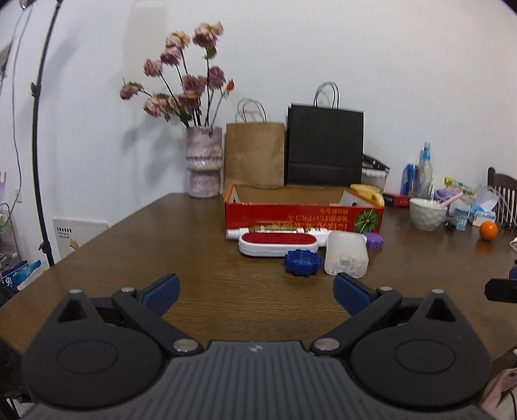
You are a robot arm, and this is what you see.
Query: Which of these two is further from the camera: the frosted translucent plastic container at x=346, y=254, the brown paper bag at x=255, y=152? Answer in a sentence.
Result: Measured from the camera, the farther of the frosted translucent plastic container at x=346, y=254 and the brown paper bag at x=255, y=152 is the brown paper bag.
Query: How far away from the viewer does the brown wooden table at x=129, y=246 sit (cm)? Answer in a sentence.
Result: The depth of the brown wooden table at x=129, y=246 is 40.3 centimetres.
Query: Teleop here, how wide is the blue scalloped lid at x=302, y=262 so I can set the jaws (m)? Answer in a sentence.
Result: The breadth of the blue scalloped lid at x=302, y=262 is about 0.053 metres.
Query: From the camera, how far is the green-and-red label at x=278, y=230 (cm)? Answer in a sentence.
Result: The green-and-red label at x=278, y=230 lies at roughly 43.1 centimetres from the camera.
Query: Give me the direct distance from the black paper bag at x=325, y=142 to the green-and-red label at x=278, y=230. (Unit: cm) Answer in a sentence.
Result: The direct distance between the black paper bag at x=325, y=142 and the green-and-red label at x=278, y=230 works out to 43.8 centimetres.
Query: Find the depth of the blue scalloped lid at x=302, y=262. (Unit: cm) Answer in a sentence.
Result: Seen from the camera, the blue scalloped lid at x=302, y=262 lies at a depth of 33.3 centimetres.
